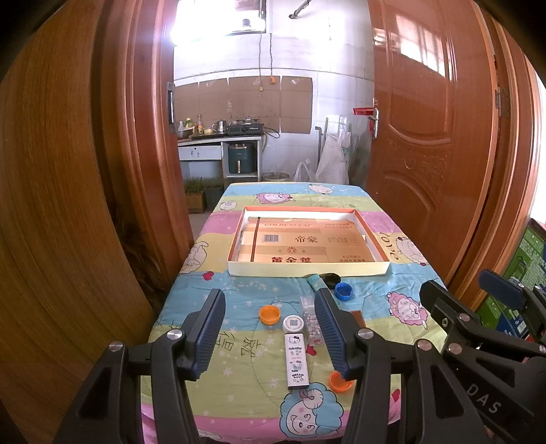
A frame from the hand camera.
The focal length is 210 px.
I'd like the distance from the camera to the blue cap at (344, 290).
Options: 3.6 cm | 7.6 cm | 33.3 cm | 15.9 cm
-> 33.3 cm
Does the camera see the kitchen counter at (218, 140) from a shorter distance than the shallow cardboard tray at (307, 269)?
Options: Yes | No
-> No
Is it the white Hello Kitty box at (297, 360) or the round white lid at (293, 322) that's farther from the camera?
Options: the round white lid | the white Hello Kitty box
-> the round white lid
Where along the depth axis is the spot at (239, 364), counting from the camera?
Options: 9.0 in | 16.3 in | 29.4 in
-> 9.0 in
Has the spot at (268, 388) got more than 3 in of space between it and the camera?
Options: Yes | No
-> Yes
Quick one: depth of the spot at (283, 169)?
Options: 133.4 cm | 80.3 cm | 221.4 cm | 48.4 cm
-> 221.4 cm
